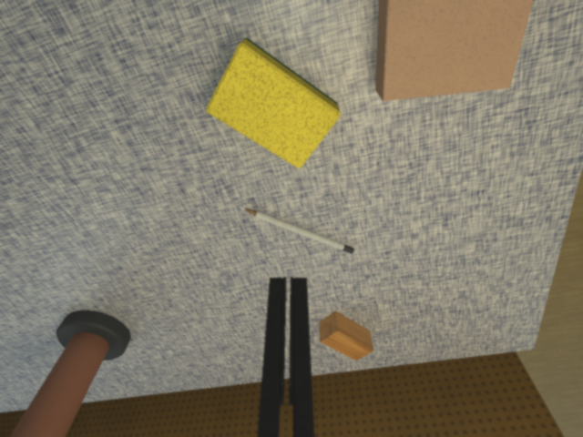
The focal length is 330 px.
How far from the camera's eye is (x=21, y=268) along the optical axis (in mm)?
391

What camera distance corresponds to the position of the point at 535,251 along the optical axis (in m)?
0.356

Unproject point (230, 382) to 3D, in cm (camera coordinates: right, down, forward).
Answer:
(-9.8, 26.6, 53.6)

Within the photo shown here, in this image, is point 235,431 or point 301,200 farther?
point 235,431

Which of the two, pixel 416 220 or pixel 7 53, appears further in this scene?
pixel 416 220

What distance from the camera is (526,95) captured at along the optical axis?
0.261 metres

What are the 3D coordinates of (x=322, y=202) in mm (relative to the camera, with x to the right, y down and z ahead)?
(30, -16, 326)

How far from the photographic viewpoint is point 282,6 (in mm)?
231

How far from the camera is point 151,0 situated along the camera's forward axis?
0.230m

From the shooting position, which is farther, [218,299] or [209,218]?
[218,299]

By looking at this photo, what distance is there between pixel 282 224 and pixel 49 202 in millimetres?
236

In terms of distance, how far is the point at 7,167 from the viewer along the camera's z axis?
1.023 ft

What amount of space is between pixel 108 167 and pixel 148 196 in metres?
0.043

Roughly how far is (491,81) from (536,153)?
0.106 meters

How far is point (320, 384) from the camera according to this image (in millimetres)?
596

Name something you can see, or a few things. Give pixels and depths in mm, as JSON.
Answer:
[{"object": "block", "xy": [345, 336], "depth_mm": 403}, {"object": "sponge", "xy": [272, 105], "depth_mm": 245}, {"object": "pen", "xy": [300, 230], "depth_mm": 339}]

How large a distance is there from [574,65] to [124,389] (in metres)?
0.708

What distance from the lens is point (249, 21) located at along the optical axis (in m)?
0.236
